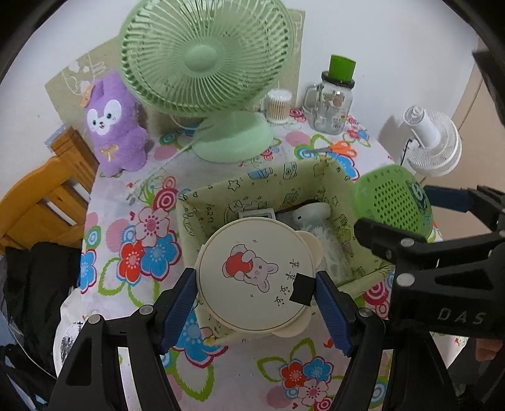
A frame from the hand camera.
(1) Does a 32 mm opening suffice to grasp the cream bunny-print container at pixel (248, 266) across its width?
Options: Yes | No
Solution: No
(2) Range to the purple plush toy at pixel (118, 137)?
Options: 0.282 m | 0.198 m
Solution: 0.282 m
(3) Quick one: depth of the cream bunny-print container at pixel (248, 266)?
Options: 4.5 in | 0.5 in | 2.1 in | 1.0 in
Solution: 4.5 in
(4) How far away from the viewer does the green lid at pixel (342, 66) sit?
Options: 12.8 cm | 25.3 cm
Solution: 25.3 cm
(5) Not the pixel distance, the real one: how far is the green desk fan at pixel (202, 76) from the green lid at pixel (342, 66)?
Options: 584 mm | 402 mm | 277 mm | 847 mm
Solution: 277 mm
